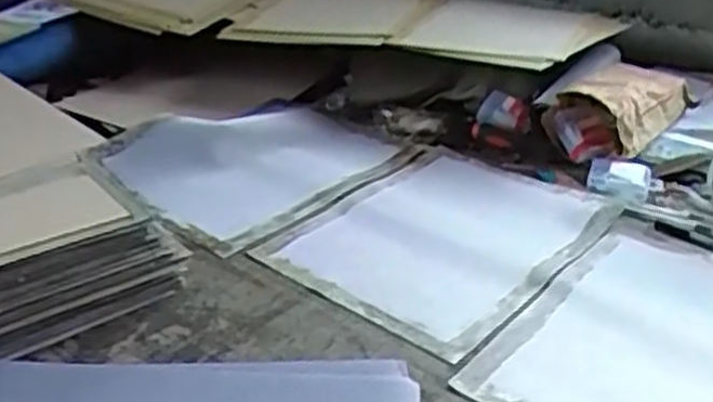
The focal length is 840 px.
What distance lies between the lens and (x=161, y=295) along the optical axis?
769mm

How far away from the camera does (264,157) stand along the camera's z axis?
3.357 feet

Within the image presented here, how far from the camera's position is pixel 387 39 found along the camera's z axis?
1.140 meters

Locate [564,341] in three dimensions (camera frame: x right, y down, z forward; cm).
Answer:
(18.5, 12.5, 74.6)

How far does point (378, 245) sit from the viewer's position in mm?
872

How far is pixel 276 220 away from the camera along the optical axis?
0.917 metres

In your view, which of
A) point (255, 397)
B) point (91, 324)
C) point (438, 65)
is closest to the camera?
point (255, 397)

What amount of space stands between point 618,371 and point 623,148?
388mm

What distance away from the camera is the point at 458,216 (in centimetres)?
90.7

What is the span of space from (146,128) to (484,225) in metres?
0.410

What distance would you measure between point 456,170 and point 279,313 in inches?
13.32

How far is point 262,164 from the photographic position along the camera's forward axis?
1020mm

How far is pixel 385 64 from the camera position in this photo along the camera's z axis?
1126 mm

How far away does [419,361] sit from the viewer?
71.9 centimetres

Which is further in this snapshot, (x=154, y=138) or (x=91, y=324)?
(x=154, y=138)

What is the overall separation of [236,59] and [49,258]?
0.551 meters

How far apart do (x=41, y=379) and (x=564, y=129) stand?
2.219 ft

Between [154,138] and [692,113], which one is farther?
[692,113]

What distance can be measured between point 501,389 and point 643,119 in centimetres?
49.9

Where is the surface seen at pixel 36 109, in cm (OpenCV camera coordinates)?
(-37.6, -10.7, 100.2)

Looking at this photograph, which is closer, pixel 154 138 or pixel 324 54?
pixel 154 138

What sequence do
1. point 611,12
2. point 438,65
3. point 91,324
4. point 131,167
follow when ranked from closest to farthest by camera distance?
point 91,324, point 131,167, point 438,65, point 611,12

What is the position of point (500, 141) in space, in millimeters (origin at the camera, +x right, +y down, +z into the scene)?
(187, -77, 1092)
